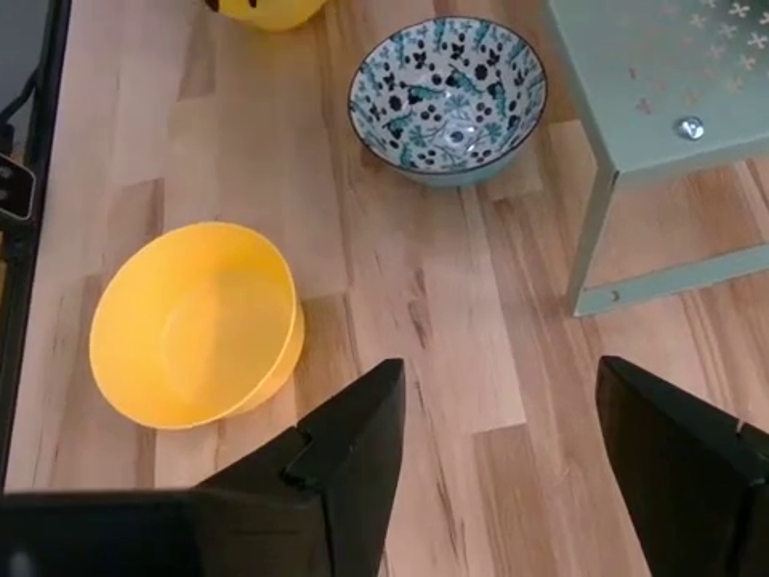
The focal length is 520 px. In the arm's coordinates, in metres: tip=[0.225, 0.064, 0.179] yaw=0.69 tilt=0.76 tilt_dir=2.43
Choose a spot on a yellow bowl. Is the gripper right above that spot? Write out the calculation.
Yellow bowl: at (197, 321)
Where the gripper would land: (533, 454)
Offset right in the picture: about -0.208 m
Offset up in the picture: about 0.082 m
Picture right, in the arm's axes = (cos(yaw), sin(yaw)) = (cos(0.69), sin(0.69)) = (0.771, 0.637)
Picture up, in the arm's axes = (-sin(yaw), cos(yaw)) = (-0.637, 0.771)
Move = offset right * picture right + offset up * picture up = -0.208 * (0.771, 0.637) + 0.082 * (-0.637, 0.771) = (-0.213, -0.069) m
Goal = tip + move = (0.225, 0.064) + (-0.213, -0.069) = (0.012, -0.005) m
Length of the move = sqrt((-0.213)^2 + (-0.069)^2) = 0.224 m
Lined up (within 0.02 m)? 0.224 >= 0.02, so no
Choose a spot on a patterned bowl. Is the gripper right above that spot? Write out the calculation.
Patterned bowl: at (446, 93)
Where the gripper would land: (533, 454)
Offset right in the picture: about -0.046 m
Offset up in the picture: about 0.238 m
Picture right, in the arm's axes = (cos(yaw), sin(yaw)) = (cos(0.69), sin(0.69)) = (0.771, 0.637)
Picture up, in the arm's axes = (-sin(yaw), cos(yaw)) = (-0.637, 0.771)
Move = offset right * picture right + offset up * picture up = -0.046 * (0.771, 0.637) + 0.238 * (-0.637, 0.771) = (-0.187, 0.154) m
Goal = tip + move = (0.225, 0.064) + (-0.187, 0.154) = (0.038, 0.218) m
Length of the move = sqrt((-0.187)^2 + 0.154^2) = 0.242 m
Lined up (within 0.02 m)? 0.242 >= 0.02, so no
